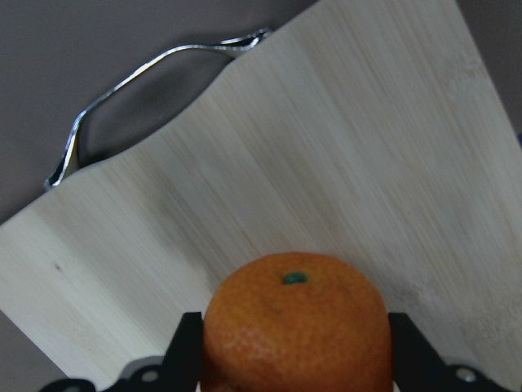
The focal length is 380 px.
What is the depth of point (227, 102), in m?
0.148
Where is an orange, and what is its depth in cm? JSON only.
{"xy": [296, 322], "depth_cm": 11.7}
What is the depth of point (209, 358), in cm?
12.5
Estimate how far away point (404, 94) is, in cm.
14.2
